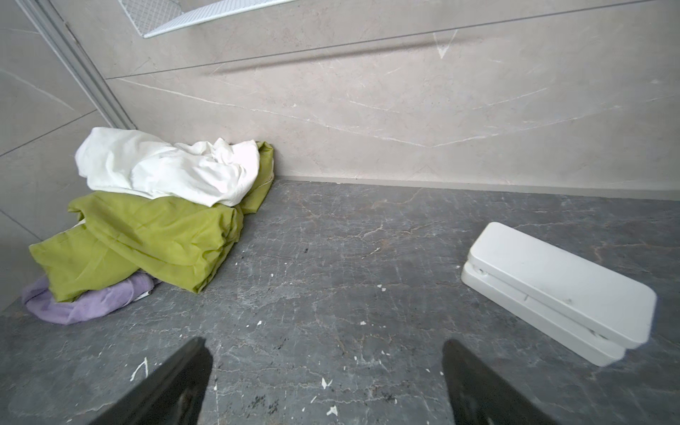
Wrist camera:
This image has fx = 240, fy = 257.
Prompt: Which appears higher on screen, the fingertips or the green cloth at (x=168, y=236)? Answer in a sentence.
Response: In the 2D image, the green cloth at (x=168, y=236) appears higher than the fingertips.

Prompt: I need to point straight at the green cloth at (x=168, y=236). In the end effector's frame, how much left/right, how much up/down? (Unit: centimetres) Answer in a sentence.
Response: Move the gripper 24.1cm to the left and 11.2cm down.

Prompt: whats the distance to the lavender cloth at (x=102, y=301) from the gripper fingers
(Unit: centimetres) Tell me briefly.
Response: Approximately 41.9cm.

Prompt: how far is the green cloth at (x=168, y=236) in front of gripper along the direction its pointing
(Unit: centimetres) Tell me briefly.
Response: 25.7cm forward.

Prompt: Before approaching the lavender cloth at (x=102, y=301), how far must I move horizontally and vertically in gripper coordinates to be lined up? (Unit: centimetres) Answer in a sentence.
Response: You'd move 32.3cm to the left and 18.0cm down.

